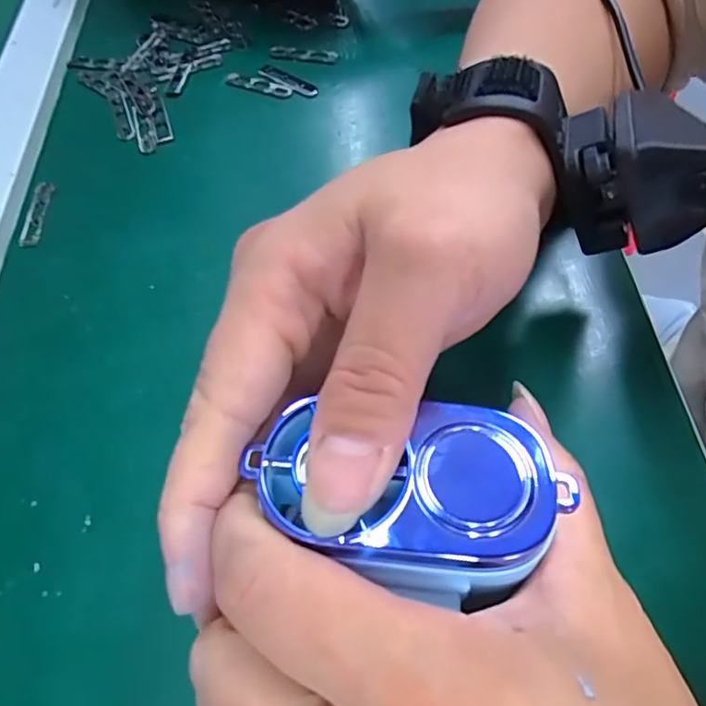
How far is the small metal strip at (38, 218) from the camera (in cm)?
28.8
